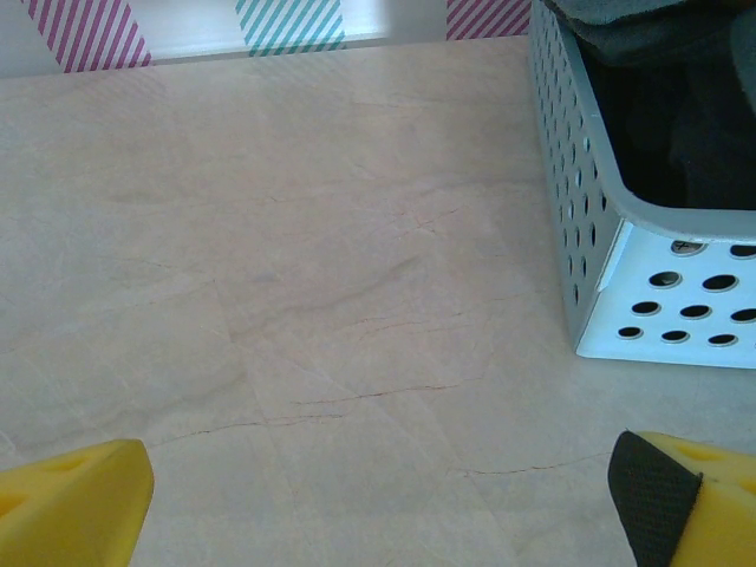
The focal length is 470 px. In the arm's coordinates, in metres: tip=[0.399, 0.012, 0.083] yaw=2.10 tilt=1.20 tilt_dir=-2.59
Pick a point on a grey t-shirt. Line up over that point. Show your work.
Grey t-shirt: pixel (667, 47)
Going straight down, the gripper lands at: (396, 547)
Gap right in the image ≈ 0.094 m
Gap up in the image ≈ 0.115 m
Image right, in the arm's axes = (cos(yaw), sin(yaw)) = (cos(2.10), sin(2.10)) = (-0.505, 0.863)
Image up, in the arm's axes = (-sin(yaw), cos(yaw)) = (-0.863, -0.505)
Move = gap right × image right + gap up × image up = 0.094 × (-0.505, 0.863) + 0.115 × (-0.863, -0.505) = (-0.147, 0.023) m
Goal = tip + move = (0.399, 0.012) + (-0.147, 0.023) = (0.252, 0.035) m
Distance to move = √((-0.147)² + 0.023²) = 0.149 m
Lined up to begin with (within 0.02 m)? 0.149 ≥ 0.02, so no
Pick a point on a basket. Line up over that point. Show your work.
Basket: pixel (587, 225)
Going straight down, the gripper lands at: (396, 547)
Gap right in the image ≈ 0.071 m
Gap up in the image ≈ 0.086 m
Image right, in the arm's axes = (cos(yaw), sin(yaw)) = (cos(2.10), sin(2.10)) = (-0.505, 0.863)
Image up, in the arm's axes = (-sin(yaw), cos(yaw)) = (-0.863, -0.505)
Move = gap right × image right + gap up × image up = 0.071 × (-0.505, 0.863) + 0.086 × (-0.863, -0.505) = (-0.110, 0.018) m
Goal = tip + move = (0.399, 0.012) + (-0.110, 0.018) = (0.289, 0.030) m
Distance to move = √((-0.110)² + 0.018²) = 0.111 m
Lined up to begin with (within 0.02 m)? 0.111 ≥ 0.02, so no
